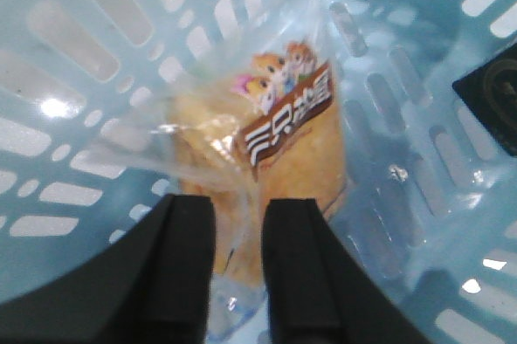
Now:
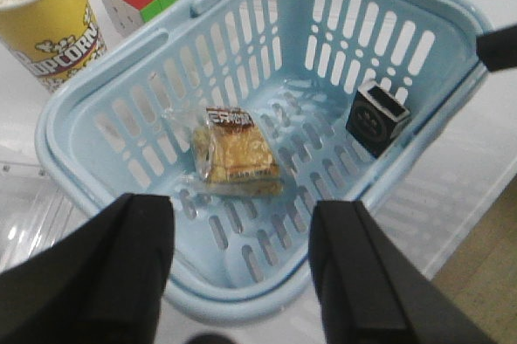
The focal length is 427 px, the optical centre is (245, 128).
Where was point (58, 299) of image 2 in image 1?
on the gripper
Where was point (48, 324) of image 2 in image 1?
on the gripper
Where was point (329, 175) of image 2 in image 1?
[418, 187]
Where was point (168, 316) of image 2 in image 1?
out of view
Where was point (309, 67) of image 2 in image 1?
out of view
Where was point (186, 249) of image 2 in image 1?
hidden
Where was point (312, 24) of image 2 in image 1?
out of view
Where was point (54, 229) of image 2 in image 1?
out of view
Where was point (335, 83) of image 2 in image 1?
out of view
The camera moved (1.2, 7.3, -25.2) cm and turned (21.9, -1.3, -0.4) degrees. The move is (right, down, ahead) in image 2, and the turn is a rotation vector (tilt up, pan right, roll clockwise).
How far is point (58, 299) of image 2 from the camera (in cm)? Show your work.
Same point in image 1: it moves with the camera, so can't triangulate
Estimated depth ≈ 7.0 cm
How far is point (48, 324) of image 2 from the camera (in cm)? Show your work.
Same point in image 1: it moves with the camera, so can't triangulate
Estimated depth ≈ 6.7 cm
